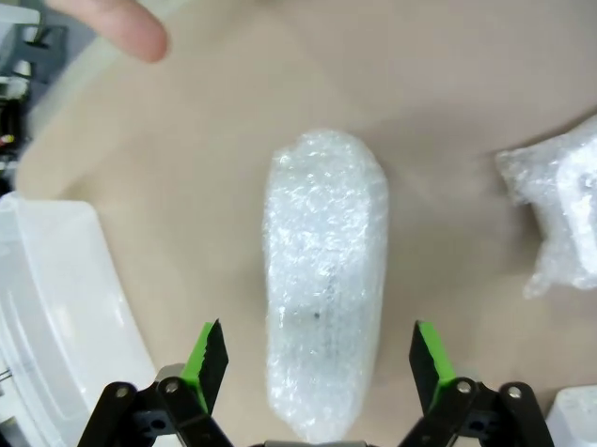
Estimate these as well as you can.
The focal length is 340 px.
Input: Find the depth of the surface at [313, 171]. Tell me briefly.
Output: Around 15.1 centimetres.
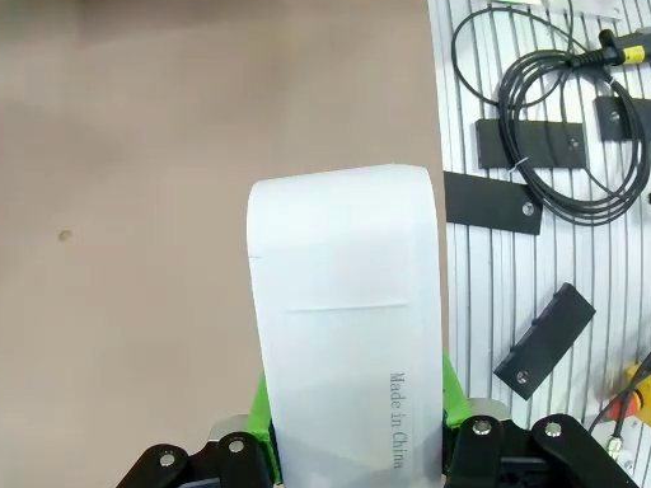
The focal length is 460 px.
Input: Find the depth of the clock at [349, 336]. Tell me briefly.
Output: Around 10.8 centimetres.
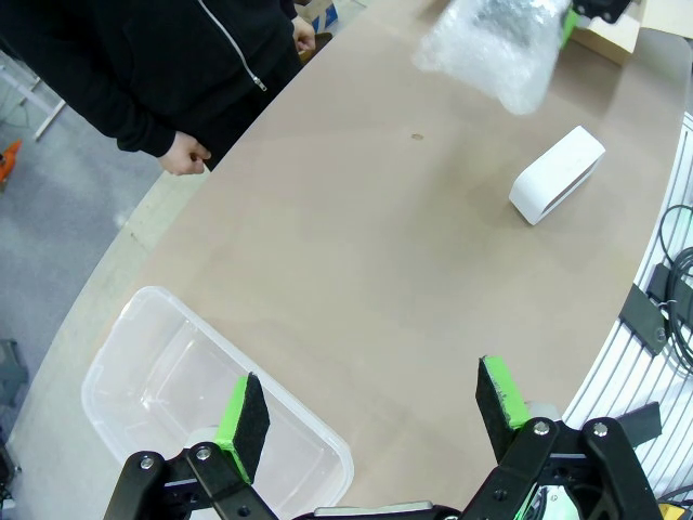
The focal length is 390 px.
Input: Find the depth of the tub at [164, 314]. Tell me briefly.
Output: Around 46.8 centimetres.
